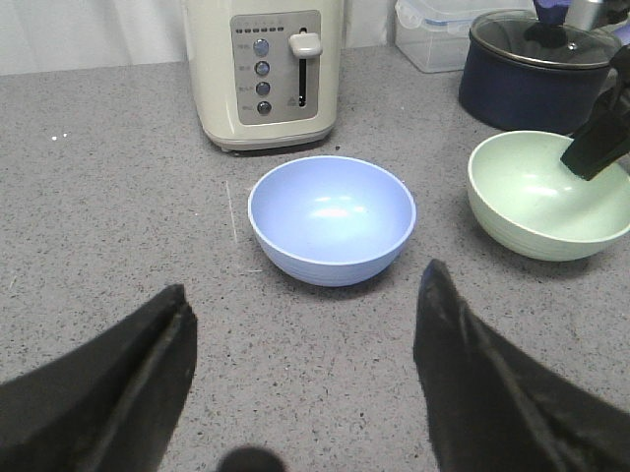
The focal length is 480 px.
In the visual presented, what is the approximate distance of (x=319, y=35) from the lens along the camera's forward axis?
0.450m

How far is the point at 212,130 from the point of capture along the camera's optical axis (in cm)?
50.6

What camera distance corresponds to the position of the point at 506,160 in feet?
1.498

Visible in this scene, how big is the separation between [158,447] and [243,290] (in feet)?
0.968

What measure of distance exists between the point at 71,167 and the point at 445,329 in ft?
1.641

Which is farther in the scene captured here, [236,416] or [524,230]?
[524,230]

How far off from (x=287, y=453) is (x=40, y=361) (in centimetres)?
18.3

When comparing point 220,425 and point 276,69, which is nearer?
point 220,425

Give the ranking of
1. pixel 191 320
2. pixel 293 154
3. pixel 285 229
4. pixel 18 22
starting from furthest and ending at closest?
pixel 18 22, pixel 293 154, pixel 285 229, pixel 191 320

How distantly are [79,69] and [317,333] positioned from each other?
0.548m

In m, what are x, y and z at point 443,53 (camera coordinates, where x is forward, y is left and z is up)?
(0.674, -0.177, 0.223)

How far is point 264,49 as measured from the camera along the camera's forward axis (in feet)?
1.457

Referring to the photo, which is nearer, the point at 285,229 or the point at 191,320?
the point at 191,320

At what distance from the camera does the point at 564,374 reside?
335mm

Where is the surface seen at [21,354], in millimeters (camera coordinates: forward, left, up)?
(339, 205, -98)

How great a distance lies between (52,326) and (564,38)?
22.93 inches

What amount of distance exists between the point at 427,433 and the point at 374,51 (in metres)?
0.596

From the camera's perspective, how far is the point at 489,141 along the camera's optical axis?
1.437 ft

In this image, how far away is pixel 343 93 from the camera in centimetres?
64.4

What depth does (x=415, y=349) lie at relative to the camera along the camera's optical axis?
115 mm

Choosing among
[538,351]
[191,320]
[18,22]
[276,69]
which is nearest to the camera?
[191,320]

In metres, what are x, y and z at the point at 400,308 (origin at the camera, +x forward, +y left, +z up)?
(0.376, -0.066, -0.073)

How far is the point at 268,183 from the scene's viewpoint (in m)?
0.409
